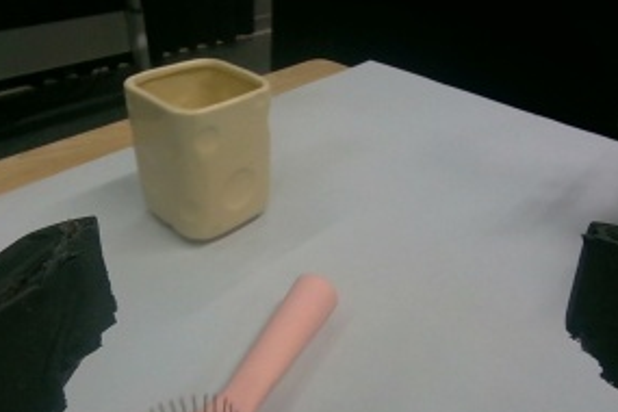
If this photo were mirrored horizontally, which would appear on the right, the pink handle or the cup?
the cup
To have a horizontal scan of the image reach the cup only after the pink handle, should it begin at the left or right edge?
right
